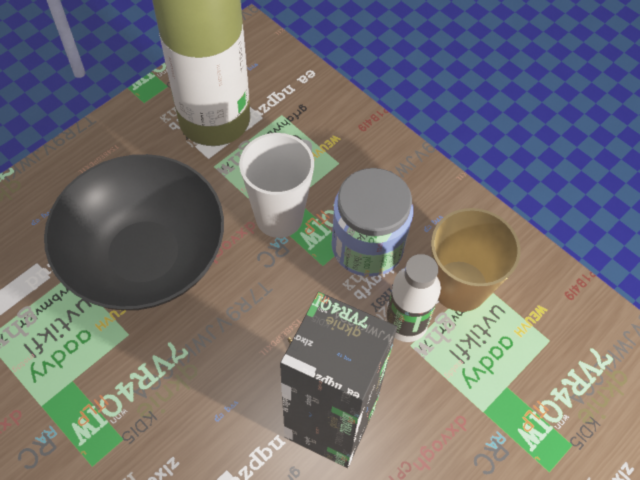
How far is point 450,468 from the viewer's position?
0.785m

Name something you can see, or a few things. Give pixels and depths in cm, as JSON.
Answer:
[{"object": "jar", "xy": [371, 222], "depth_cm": 79.9}, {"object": "bottle", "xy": [414, 298], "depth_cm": 76.5}]

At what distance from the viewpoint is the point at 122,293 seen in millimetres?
857

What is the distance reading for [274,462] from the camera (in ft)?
2.572

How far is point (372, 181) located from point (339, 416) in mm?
266

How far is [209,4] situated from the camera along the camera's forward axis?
0.770 meters

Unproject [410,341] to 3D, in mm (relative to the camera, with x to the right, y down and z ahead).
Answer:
(95, 107, 848)

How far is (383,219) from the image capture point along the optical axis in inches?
31.53

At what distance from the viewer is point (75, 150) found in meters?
0.957

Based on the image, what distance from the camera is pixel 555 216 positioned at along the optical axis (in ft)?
6.142

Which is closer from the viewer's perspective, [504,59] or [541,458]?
[541,458]

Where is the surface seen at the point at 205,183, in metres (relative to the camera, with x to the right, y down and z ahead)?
(-0.124, -0.061, 0.873)

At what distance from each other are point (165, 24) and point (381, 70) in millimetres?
1329

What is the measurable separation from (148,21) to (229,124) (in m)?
1.329

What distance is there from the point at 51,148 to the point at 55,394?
30.6 cm

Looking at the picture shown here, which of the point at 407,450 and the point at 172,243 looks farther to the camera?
the point at 172,243

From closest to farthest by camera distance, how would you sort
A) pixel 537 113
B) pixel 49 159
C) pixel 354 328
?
pixel 354 328 < pixel 49 159 < pixel 537 113

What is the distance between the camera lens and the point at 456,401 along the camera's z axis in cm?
81.8
